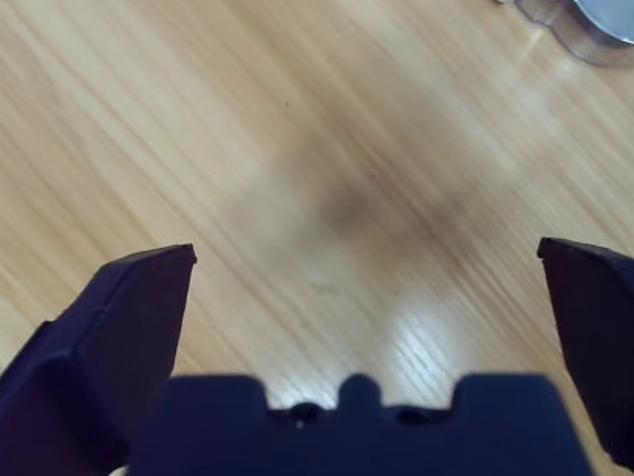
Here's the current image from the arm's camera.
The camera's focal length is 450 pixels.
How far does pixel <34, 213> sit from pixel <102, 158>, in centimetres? Around 4.3 centimetres.
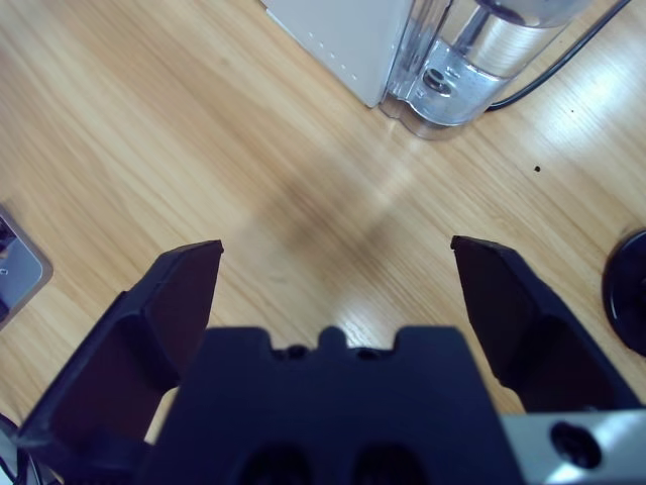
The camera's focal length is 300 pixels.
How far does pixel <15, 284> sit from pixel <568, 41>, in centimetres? Around 49.7 centimetres.
